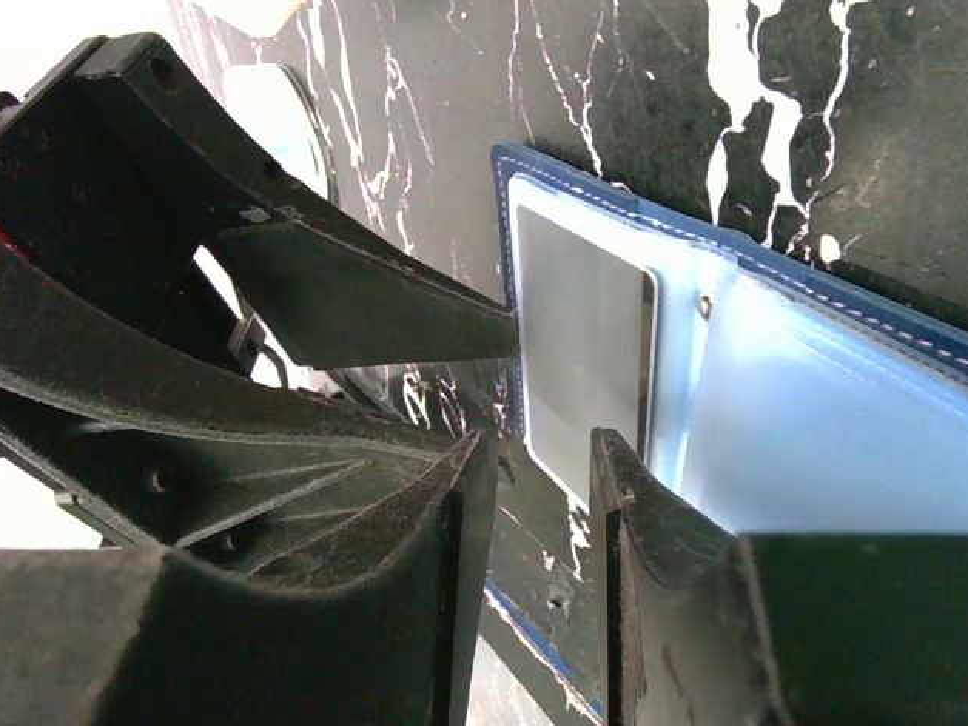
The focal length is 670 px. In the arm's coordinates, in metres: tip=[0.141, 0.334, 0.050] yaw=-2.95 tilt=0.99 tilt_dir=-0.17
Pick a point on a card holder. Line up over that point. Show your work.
Card holder: at (851, 418)
Going straight down, the gripper lands at: (624, 403)
Gap right in the picture ~ 0.056 m
Gap up in the picture ~ 0.029 m, ignoring height (the point only appears below the landing spot because of the viewpoint)
Picture right, in the arm's axes = (cos(yaw), sin(yaw)) = (cos(-2.95), sin(-2.95)) = (-0.982, -0.190)
Picture up, in the arm's axes = (-sin(yaw), cos(yaw)) = (0.190, -0.982)
Move = gap right * picture right + gap up * picture up = 0.056 * (-0.982, -0.190) + 0.029 * (0.190, -0.982) = (-0.049, -0.039) m
Goal = tip + move = (0.141, 0.334) + (-0.049, -0.039) = (0.092, 0.295) m
Length of the move = sqrt((-0.049)**2 + (-0.039)**2) = 0.063 m
Lined up before moving (within 0.02 m)? 0.063 >= 0.02, so no
